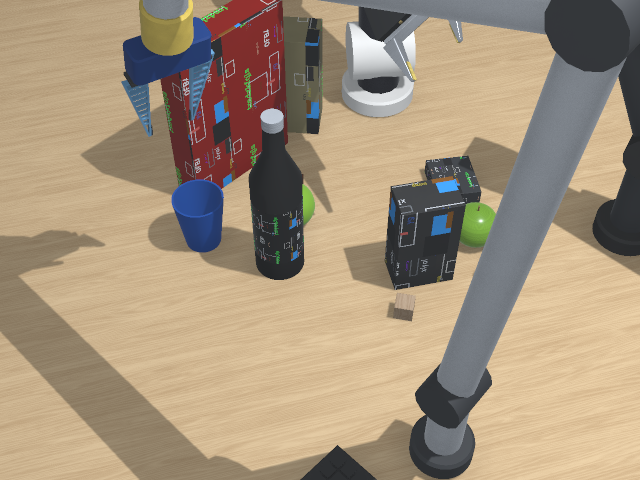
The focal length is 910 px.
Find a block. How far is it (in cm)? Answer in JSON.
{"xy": [404, 307], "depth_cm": 132.7}
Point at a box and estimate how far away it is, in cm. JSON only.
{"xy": [423, 232], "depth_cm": 129.2}
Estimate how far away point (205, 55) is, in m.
1.056
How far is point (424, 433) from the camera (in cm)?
118.6
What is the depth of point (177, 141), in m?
1.428
